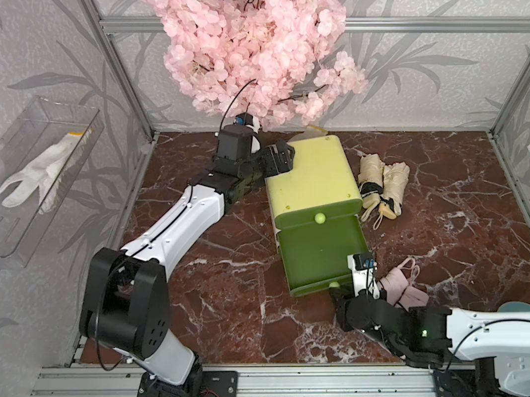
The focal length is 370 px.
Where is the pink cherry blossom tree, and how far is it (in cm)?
(262, 39), 71.3 cm
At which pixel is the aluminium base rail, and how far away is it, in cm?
(258, 392), 76.5 cm
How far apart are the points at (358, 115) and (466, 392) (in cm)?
80.9
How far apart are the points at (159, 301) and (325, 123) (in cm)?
88.8
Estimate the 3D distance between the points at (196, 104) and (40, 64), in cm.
35.5
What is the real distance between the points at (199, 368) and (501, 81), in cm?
111.0
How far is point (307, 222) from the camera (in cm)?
80.4
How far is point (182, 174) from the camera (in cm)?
112.5
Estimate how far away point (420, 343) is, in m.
0.571
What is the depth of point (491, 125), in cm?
125.6
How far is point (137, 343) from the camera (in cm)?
44.5
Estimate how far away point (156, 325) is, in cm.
46.6
